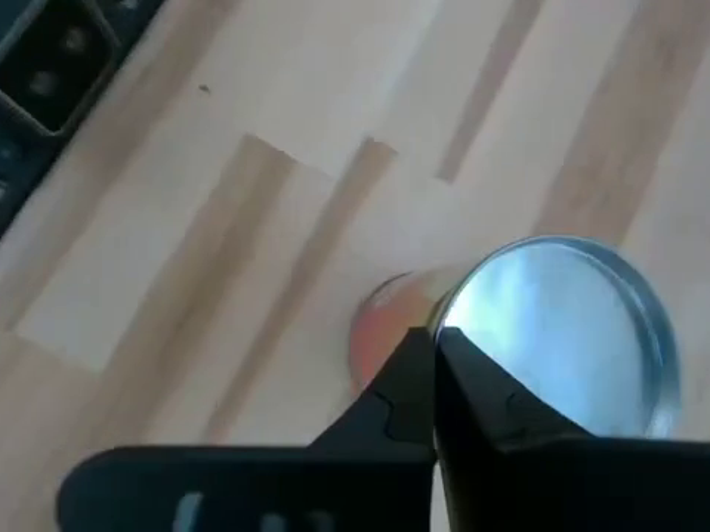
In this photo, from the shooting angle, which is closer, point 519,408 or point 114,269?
point 519,408

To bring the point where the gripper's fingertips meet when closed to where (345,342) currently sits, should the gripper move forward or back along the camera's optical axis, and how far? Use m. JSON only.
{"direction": "forward", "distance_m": 0.080}

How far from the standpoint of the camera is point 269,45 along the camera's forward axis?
19.5 cm

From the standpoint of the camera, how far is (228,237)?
18.5 cm

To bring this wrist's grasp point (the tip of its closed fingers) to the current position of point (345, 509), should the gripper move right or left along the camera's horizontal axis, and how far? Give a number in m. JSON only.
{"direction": "left", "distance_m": 0.017}

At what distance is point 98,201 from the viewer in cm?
17.8

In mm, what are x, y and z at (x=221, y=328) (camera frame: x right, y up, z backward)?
(-50, -23, -181)

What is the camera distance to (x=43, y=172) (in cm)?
17.5

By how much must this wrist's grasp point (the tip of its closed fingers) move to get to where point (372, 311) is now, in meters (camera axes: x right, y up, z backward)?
(-0.010, 0.002, -0.079)

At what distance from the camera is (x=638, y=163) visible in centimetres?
21.9

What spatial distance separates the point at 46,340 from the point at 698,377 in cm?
27.3

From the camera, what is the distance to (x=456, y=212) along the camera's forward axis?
20.2 cm

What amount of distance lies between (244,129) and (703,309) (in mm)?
224

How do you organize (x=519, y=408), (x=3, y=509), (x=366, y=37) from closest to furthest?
(x=519, y=408)
(x=3, y=509)
(x=366, y=37)

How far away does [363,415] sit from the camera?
0.065 m

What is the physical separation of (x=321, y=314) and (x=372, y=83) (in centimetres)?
9.8

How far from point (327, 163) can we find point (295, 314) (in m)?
0.061

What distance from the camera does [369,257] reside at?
0.193 metres

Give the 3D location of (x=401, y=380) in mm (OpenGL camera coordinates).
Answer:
(7, -18, -76)

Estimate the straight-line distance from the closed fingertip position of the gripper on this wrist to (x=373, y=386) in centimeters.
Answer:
3.7

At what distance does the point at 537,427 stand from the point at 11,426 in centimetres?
17.9

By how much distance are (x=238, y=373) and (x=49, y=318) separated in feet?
0.221

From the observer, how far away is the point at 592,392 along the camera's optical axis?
11.7 centimetres

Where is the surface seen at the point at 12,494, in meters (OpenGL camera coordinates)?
(-0.115, -0.077, -0.165)

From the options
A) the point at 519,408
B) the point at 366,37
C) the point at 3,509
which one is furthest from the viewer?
the point at 366,37

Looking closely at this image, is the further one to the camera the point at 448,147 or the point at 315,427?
the point at 448,147
